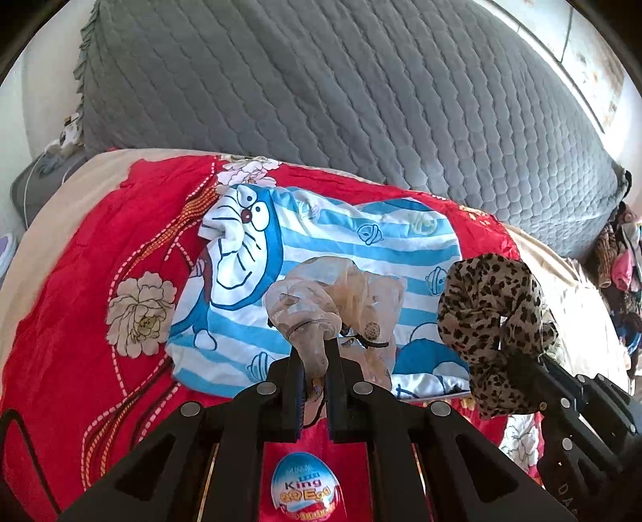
How far from the camera would you say the sheer beige scrunchie at pixel 333,305 is (mm)?
=> 107mm
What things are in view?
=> scrunchies, cartoon cloth, red floral cover, grey quilted item, black grippers, round label
Find the distance between the point at pixel 305,488 and the camera. Give it in mm.
=> 124mm
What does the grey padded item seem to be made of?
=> quilted fabric
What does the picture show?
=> Black robot grippers reach over a bed with a blue striped cartoon cloth and scrunchies on a red floral cover.
